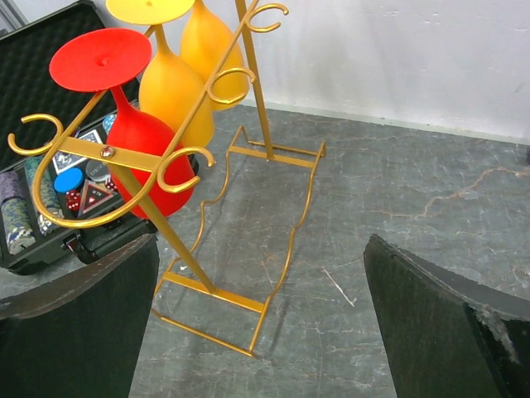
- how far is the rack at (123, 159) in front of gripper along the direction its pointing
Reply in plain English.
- Moving straight along its axis, the tool tip reaches the level of the rack at (123, 159) after 3.1 in.
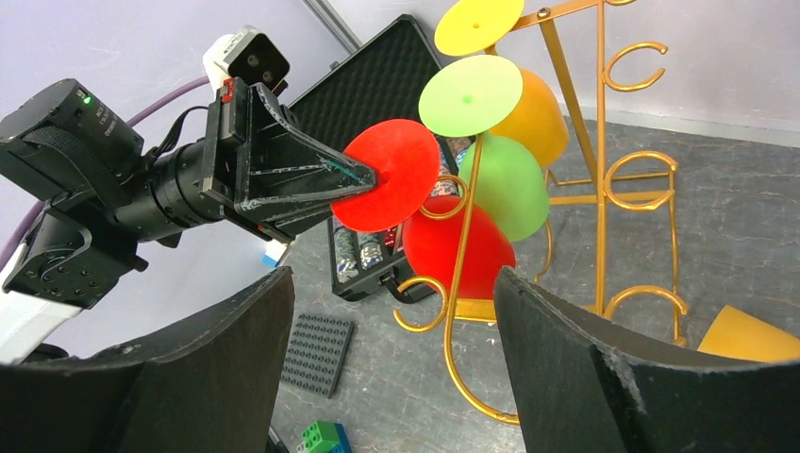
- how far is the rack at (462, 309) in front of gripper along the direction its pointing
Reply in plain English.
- Moving straight along its axis, the tool tip reaches the level of the rack at (462, 309) after 1.1 in.
